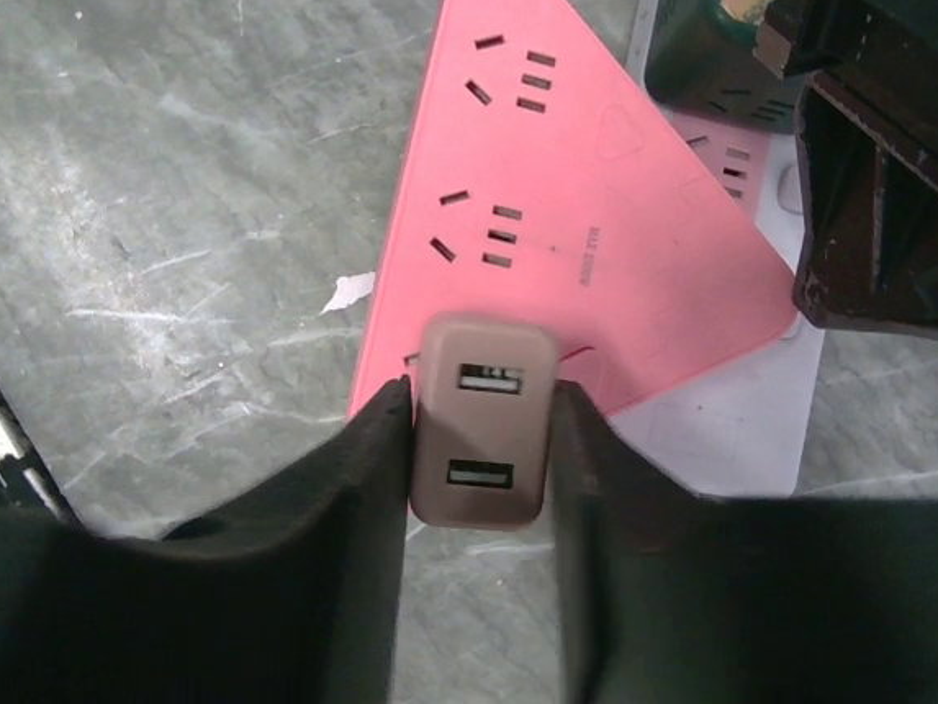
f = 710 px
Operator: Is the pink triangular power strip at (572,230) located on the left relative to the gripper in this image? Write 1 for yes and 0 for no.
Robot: 0
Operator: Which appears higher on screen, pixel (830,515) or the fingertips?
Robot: the fingertips
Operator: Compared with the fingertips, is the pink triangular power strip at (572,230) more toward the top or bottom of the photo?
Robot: top
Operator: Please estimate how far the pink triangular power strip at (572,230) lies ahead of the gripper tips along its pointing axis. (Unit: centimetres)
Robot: 5.6
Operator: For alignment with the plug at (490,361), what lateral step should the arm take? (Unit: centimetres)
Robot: right by 0.1
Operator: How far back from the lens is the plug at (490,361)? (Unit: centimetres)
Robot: 13.5
